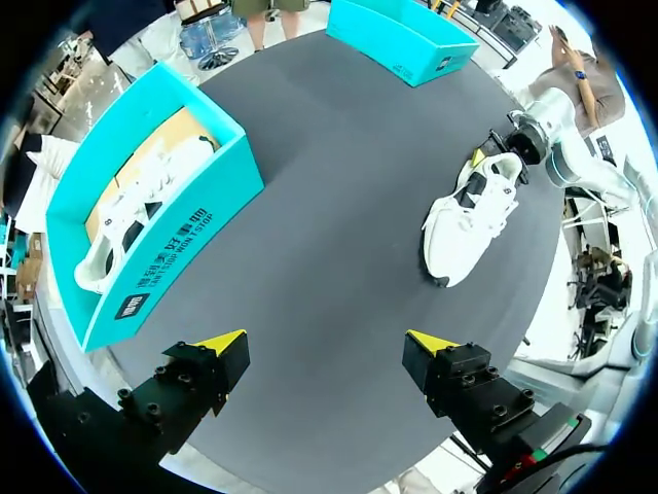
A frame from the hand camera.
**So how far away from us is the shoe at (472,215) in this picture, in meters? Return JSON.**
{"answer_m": 0.265}

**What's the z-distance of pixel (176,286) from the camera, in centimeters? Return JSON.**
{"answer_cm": 28.2}

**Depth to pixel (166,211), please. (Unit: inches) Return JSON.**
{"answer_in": 6.3}

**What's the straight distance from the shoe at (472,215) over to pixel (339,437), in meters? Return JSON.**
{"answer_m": 0.439}

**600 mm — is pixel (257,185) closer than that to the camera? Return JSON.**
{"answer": true}

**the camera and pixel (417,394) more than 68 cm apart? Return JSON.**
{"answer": false}

